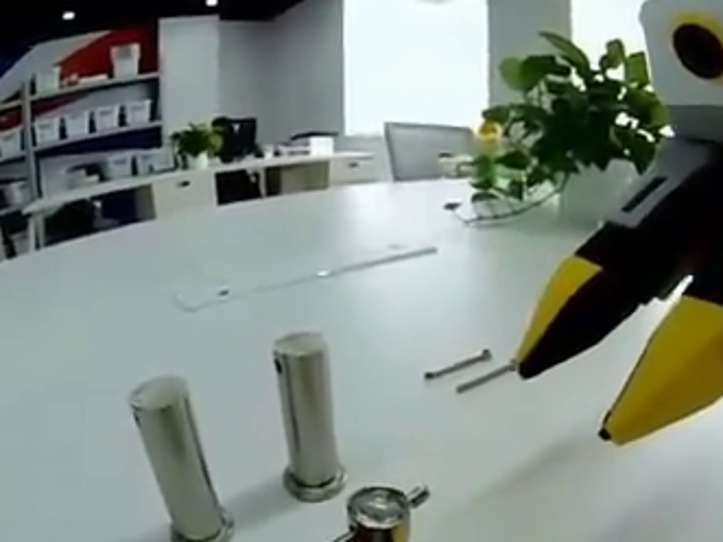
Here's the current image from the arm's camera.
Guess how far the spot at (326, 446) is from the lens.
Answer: ~0.168m.
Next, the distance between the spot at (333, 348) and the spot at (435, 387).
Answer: ~0.079m.
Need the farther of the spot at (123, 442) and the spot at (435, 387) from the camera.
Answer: The spot at (435, 387).
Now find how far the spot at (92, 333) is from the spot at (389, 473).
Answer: ~0.291m.
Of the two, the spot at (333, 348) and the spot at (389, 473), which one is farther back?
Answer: The spot at (333, 348).
